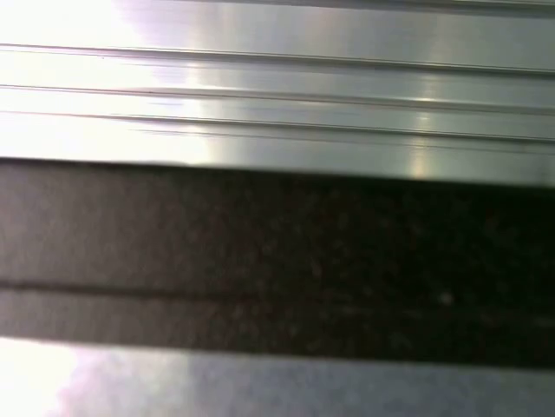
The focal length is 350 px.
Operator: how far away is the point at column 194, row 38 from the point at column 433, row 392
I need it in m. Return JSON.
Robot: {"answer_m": 0.225}
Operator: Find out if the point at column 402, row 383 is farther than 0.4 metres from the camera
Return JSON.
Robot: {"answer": false}
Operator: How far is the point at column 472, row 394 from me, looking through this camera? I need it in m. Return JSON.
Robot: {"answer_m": 0.168}
